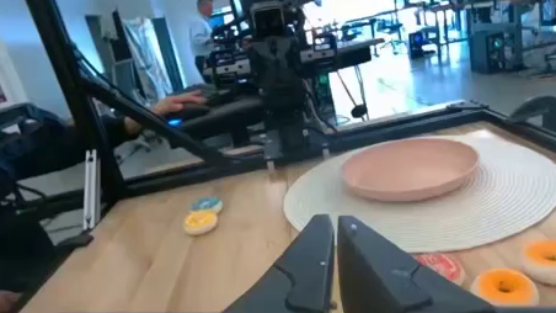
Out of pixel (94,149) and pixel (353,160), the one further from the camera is pixel (94,149).
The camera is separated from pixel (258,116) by 104.7 centimetres.
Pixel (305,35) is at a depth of 61.9 centimetres.
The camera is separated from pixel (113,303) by 45.4 centimetres.
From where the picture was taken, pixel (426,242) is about 41.5 centimetres away.
